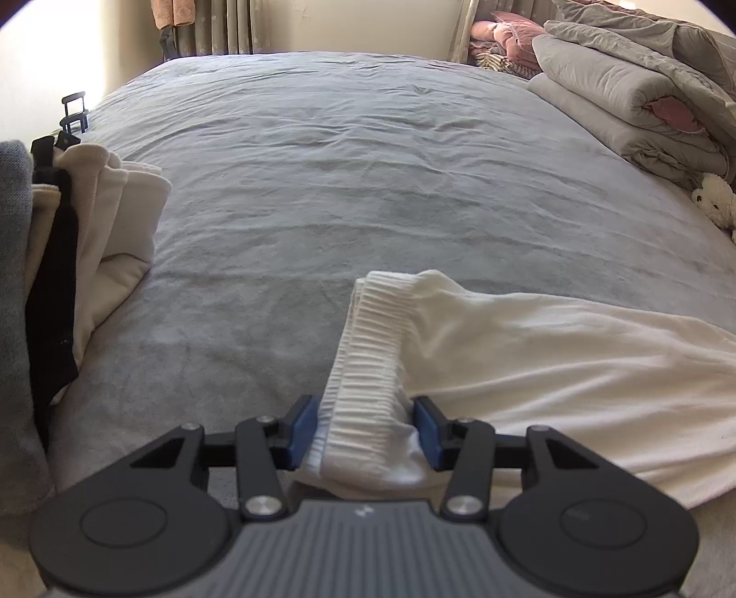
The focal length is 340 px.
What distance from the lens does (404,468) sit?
0.124 meters

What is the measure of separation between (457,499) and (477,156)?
0.424 meters

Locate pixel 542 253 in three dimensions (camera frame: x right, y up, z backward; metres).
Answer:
(0.152, 0.060, -0.259)

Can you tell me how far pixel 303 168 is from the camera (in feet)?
1.049

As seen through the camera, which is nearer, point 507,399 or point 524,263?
point 507,399

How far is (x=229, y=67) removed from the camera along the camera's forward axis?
2.752 feet

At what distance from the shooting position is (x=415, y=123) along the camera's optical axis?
442mm

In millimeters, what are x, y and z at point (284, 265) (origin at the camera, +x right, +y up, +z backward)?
(-53, 39, -226)

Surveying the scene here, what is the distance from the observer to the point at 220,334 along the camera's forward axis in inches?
7.34

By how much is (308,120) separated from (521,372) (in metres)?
0.439

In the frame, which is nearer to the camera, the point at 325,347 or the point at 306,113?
the point at 325,347

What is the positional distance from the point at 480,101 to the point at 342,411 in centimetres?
75.5

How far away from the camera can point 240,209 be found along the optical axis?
0.268 meters

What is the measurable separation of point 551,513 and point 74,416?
22.3 centimetres

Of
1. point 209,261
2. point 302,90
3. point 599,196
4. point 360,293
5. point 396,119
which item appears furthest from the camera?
point 302,90

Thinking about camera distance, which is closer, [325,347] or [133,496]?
[133,496]

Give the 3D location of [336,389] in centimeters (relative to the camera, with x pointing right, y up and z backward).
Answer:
(-1.2, -2.8, -14.8)

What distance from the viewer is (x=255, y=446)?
8.6 cm

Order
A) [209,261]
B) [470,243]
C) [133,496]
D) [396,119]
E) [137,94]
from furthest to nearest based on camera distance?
[137,94]
[396,119]
[470,243]
[209,261]
[133,496]

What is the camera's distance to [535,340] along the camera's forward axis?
7.19 inches

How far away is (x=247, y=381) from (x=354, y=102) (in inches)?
20.79

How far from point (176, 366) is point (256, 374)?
1.88 inches

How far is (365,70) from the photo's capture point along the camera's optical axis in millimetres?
750
